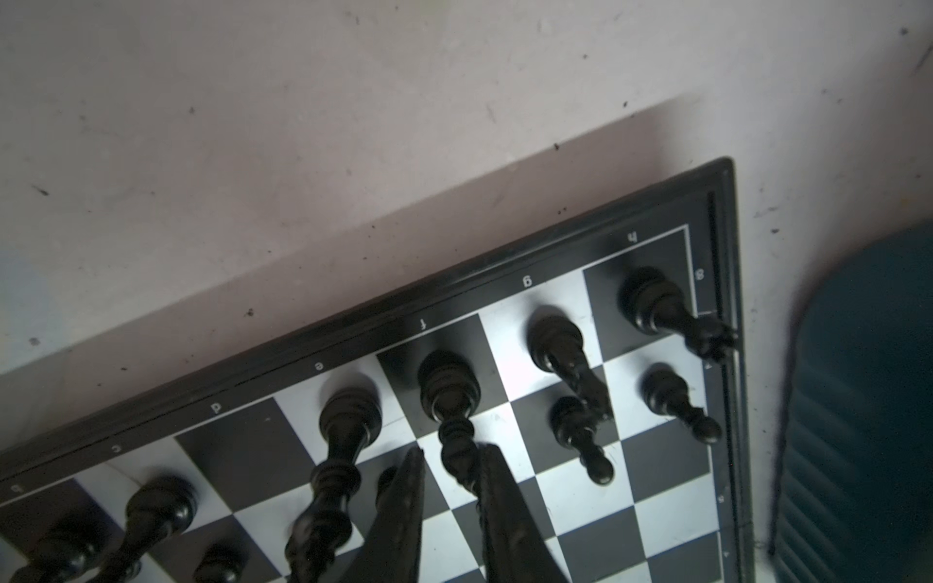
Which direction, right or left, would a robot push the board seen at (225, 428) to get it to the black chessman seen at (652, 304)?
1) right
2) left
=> 1
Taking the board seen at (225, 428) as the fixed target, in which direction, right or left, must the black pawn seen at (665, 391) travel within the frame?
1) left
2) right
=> 1
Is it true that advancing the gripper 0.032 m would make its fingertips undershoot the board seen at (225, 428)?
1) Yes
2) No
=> 2
